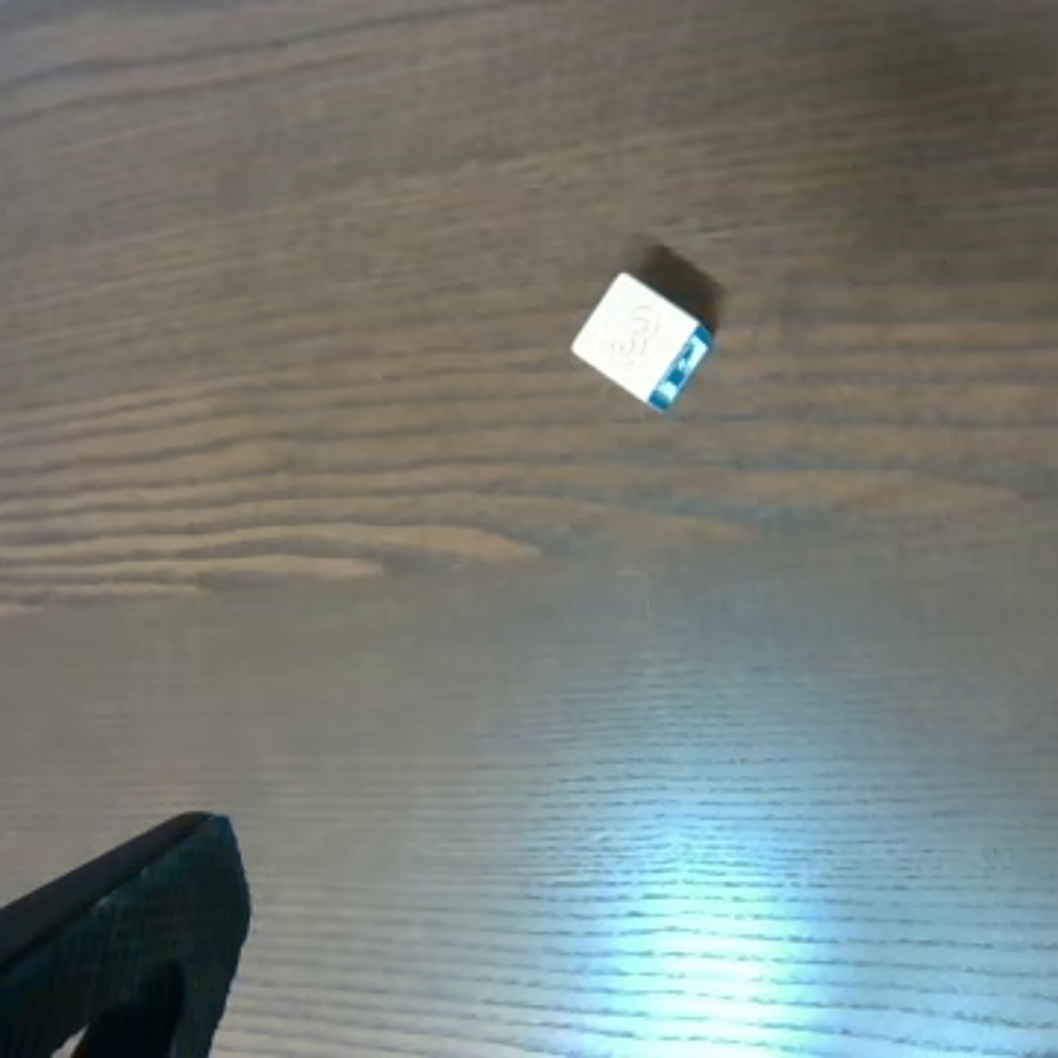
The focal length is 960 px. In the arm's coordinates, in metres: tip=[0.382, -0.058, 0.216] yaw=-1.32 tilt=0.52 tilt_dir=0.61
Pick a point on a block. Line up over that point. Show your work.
Block: pixel (642, 342)
Where the gripper would land: (799, 655)
Error right in the picture ≈ -0.047 m
Error up in the picture ≈ 0.099 m
Picture right, in the arm's axes = (cos(yaw), sin(yaw)) = (cos(-1.32), sin(-1.32)) = (0.248, -0.969)
Picture up, in the arm's axes = (-sin(yaw), cos(yaw)) = (0.969, 0.248)
Move = error right * picture right + error up * picture up = -0.047 * (0.248, -0.969) + 0.099 * (0.969, 0.248) = (0.084, 0.070) m
New position = tip + move = (0.382, -0.058) + (0.084, 0.070) = (0.466, 0.012) m
Distance to move = sqrt(0.084^2 + 0.070^2) = 0.109 m
Already lined up (within 0.02 m)? 0.109 >= 0.02, so no
